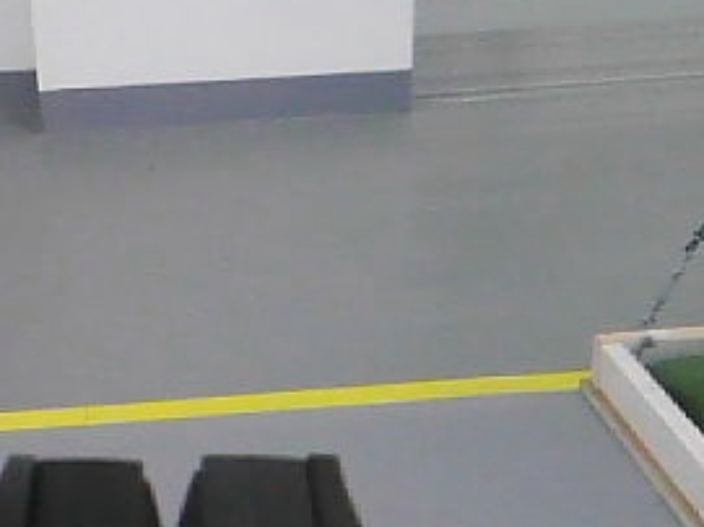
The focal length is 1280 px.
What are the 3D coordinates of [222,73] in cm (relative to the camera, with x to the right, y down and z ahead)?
(-32.4, -47.6, 319.1)

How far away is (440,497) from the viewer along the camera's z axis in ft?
5.683

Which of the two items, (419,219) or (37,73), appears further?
(37,73)

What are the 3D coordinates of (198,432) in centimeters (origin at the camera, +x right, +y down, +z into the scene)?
(-22.3, 24.6, 186.4)

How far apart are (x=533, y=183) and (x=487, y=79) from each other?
2.272ft

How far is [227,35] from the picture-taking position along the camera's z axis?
3.157 m

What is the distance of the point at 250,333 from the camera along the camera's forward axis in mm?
2153

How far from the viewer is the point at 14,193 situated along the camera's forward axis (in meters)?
2.750

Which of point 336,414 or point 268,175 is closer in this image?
point 336,414

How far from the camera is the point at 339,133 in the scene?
312.9 cm

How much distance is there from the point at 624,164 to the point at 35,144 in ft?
4.508

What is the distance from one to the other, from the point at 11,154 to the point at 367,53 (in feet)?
3.043

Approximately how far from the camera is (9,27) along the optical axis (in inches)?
128.60

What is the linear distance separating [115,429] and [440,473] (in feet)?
1.547

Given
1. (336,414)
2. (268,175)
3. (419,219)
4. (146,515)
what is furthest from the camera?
(268,175)

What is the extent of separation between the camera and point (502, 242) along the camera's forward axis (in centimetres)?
251.6

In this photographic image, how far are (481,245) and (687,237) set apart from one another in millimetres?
383

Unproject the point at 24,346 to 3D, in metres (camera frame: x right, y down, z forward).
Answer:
(-0.545, 0.140, 2.101)

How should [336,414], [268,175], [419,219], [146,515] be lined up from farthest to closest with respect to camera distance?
[268,175], [419,219], [336,414], [146,515]

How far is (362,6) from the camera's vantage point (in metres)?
3.196

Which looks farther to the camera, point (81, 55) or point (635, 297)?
point (81, 55)

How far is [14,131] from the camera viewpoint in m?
3.164

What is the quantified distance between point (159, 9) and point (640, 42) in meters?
1.280
